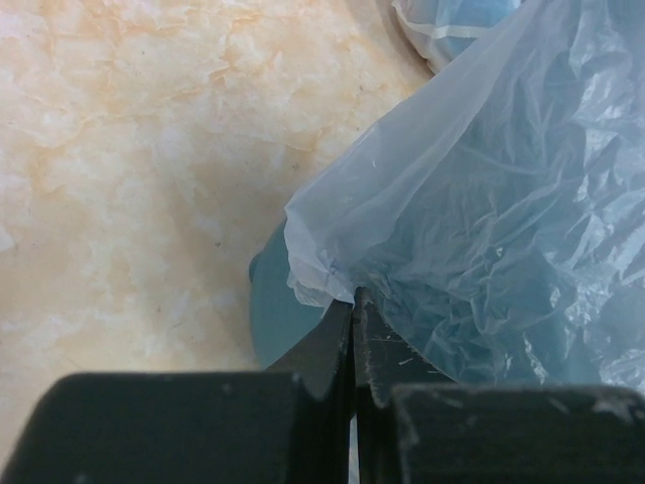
Quick one: point [74, 274] nearer the lens than point [607, 206]?
no
Ranking point [640, 99] and point [249, 226] by distance from the camera, which comes out farther?
point [249, 226]
Tell me how far into the scene point [144, 45] sits, measured from the camera.
34.4 cm
